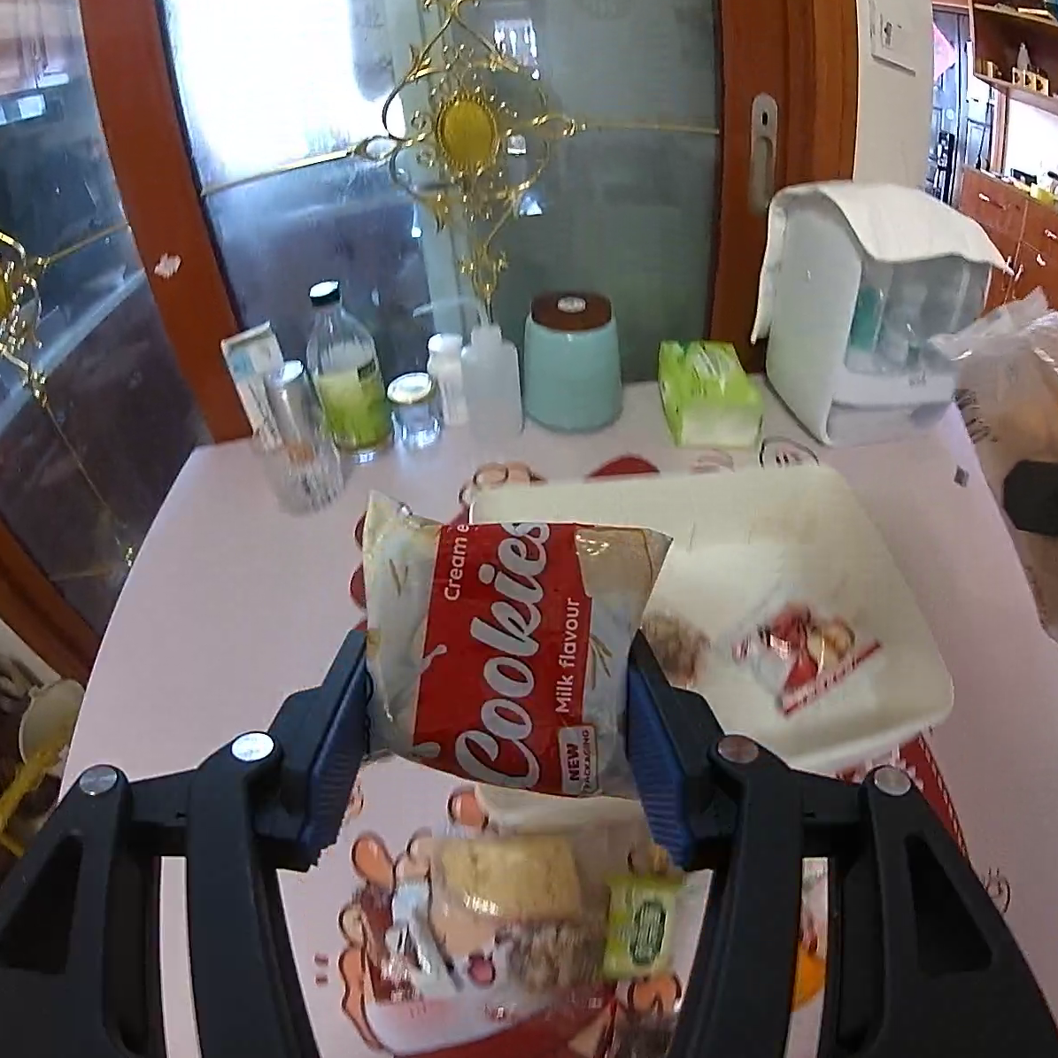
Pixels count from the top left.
Question: When shrinking the frame from the right edge only, which survives the crop longest, the teal canister @ <573, 367> or the red-and-white snack packet @ <801, 652>?
Answer: The teal canister.

Question: If the photo were rotated 360 degrees, which side would the green tissue pack @ <708, 394> end up on, right or left?
Answer: Right.

Question: In top-left-origin pixel coordinates, is the y of the green tissue pack @ <708, 394> minus the y of the red-and-white snack packet @ <801, 652> positive or negative?
Answer: Negative.

Question: After rotating the image 180 degrees, would the red-and-white snack packet @ <801, 652> be shown higher than the green tissue pack @ <708, 394>?
Answer: Yes.

